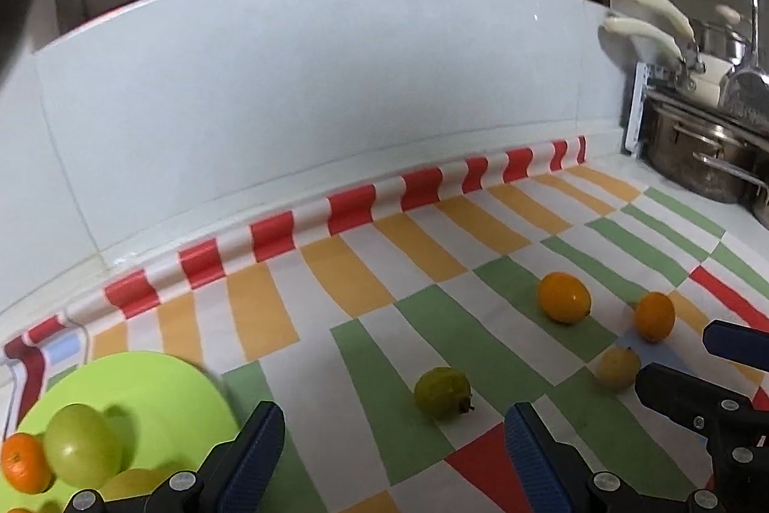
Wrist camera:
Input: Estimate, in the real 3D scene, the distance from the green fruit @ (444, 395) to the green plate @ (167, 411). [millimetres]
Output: My estimate is 159 mm.
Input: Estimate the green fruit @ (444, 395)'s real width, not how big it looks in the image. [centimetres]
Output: I'd say 2.9 cm.
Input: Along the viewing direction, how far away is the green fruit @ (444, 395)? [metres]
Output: About 0.180 m.
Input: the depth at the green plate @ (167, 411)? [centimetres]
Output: Estimated at 18.5 cm.
